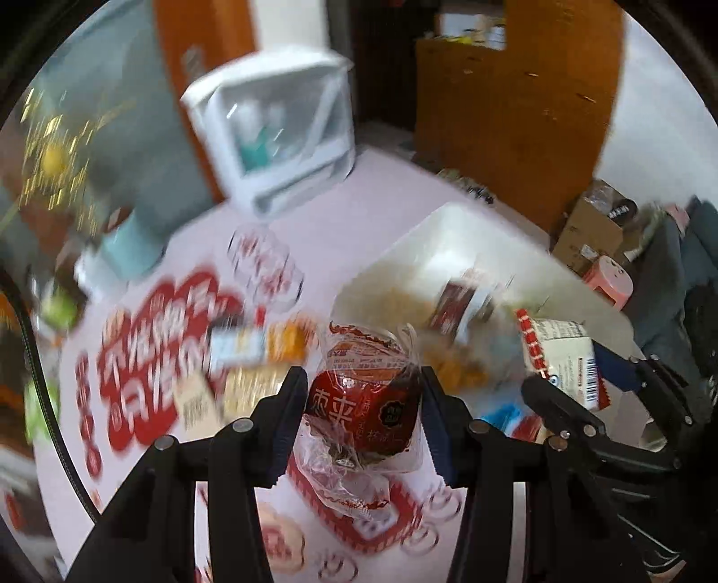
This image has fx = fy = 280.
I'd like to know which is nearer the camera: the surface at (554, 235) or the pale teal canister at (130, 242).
It looks like the pale teal canister at (130, 242) is nearer.
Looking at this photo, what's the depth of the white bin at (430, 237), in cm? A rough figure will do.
It's roughly 35 cm from the lens.
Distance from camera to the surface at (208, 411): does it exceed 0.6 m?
no
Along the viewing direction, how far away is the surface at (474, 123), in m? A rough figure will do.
Maybe 1.39 m.
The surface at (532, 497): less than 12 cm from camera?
yes
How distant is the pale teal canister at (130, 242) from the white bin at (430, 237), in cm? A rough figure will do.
About 52 cm.
